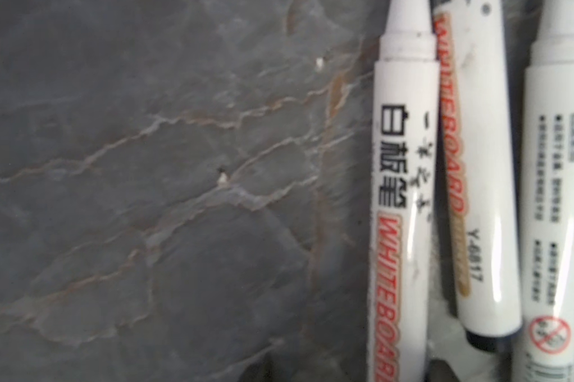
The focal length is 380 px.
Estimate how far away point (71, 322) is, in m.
0.092
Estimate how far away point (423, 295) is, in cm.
8.6
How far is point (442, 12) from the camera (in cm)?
7.6
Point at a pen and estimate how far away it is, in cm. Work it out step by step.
Location: (405, 70)
Edge pixels: (370, 221), (431, 223)
Size in the image = √((431 − 370)² + (223 − 221)²) = 61 px
Physical size ≈ 1.3 cm
Depth = focal length × physical size / size in the image = 380 × 1.3 / 61 = 8.1 cm
